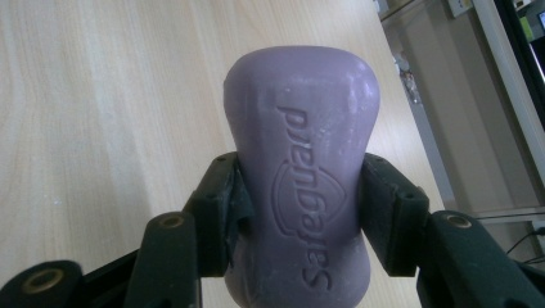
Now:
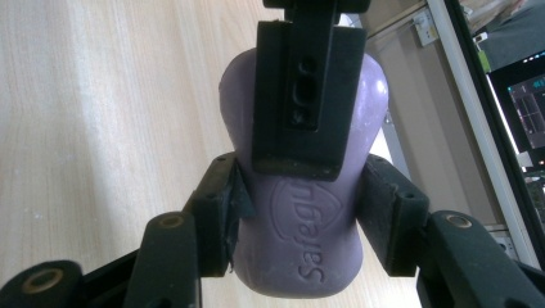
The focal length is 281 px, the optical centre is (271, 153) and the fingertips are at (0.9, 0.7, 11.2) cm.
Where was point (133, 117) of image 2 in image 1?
[146, 101]
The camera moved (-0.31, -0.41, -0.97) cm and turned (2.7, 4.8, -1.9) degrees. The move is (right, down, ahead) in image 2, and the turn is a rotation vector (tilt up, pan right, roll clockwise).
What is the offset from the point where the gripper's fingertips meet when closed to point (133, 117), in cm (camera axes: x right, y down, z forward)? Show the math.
In image 1: (146, 101)
Lens distortion: small, but the parallax is too slight for a reliable depth
Depth by eye ≈ 18.6 cm
Right of the camera ≈ -9.3 cm
Down from the camera ≈ -2.4 cm
From the fingertips = (right, down, depth) - fingertips = (-9.3, -2.4, 18.6) - (0.9, 0.7, 11.2) = (-10.2, -3.1, 7.4) cm
Between the fingers? no
